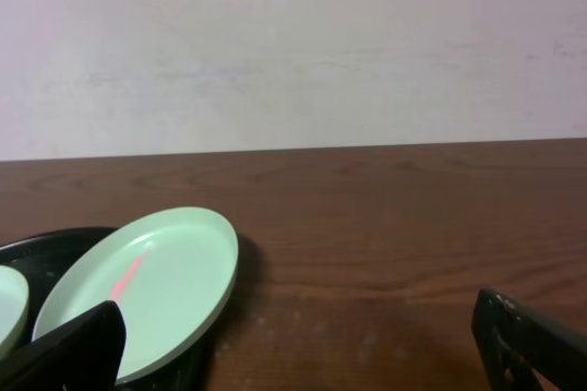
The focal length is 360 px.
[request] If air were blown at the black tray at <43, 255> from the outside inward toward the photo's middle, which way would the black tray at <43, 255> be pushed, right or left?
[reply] right
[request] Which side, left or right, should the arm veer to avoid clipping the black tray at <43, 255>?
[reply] right
